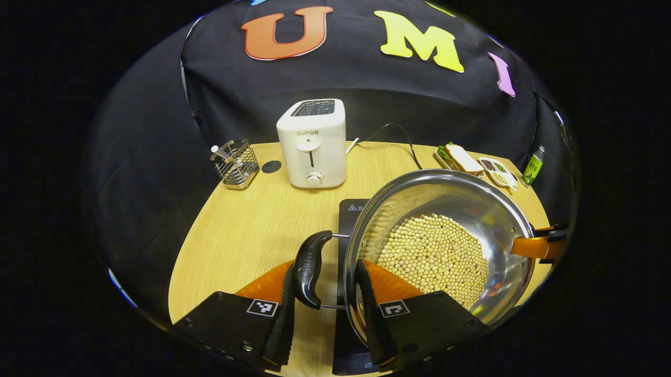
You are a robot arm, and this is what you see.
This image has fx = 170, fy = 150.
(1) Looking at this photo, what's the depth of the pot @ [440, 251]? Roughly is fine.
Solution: 17 centimeters.
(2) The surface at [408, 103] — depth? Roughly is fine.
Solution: 44 centimeters.
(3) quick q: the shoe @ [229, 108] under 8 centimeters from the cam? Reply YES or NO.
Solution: I can't spot any shoe.
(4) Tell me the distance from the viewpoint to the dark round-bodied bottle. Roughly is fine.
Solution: I can't find the dark round-bodied bottle in this picture.
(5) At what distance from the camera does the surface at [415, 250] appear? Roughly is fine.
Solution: 18 centimeters.
